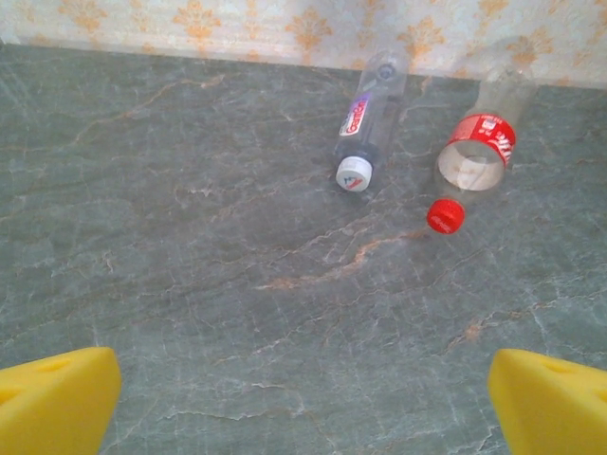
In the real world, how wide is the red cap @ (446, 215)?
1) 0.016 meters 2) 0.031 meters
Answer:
2
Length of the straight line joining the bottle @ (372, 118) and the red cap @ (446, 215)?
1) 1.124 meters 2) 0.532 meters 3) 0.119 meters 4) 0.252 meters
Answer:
3
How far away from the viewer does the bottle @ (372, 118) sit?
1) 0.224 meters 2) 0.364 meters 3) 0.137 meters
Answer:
2
